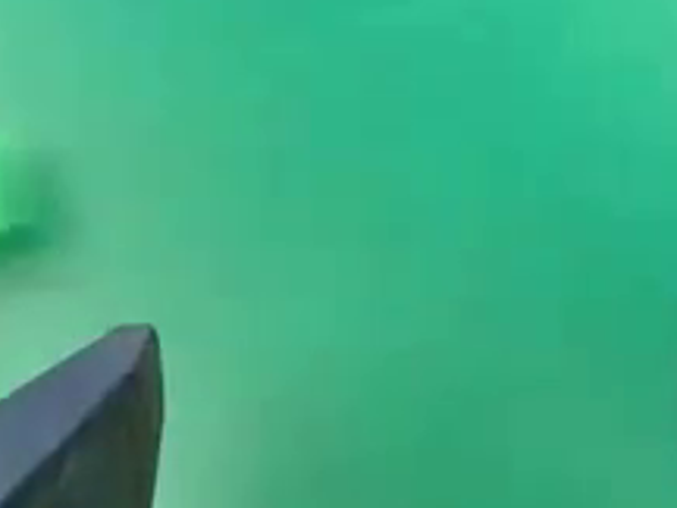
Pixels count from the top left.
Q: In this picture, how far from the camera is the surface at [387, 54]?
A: 29.1 centimeters from the camera.
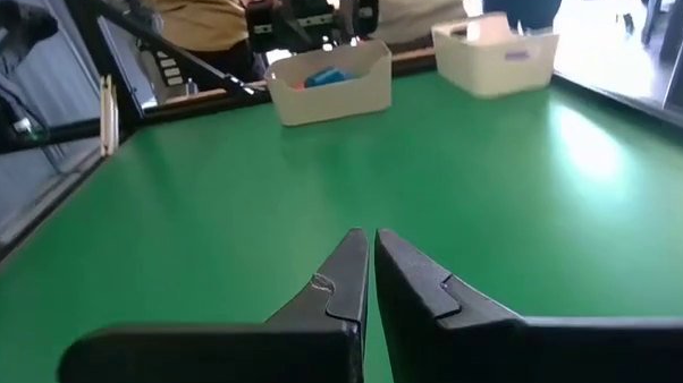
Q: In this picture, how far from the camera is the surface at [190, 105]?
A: 71.9 centimeters from the camera.
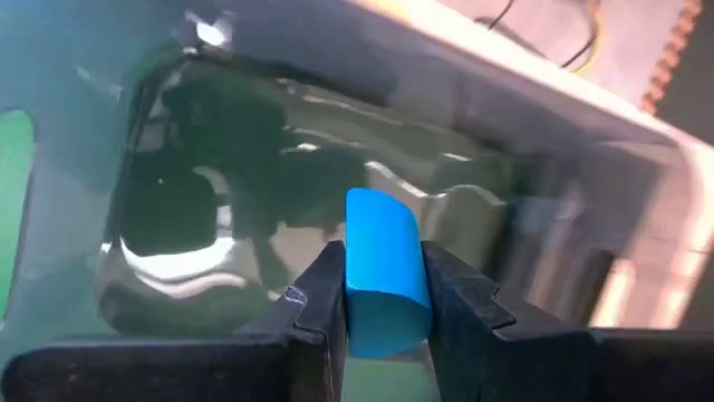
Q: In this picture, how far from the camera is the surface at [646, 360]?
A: 3.5 centimeters from the camera.
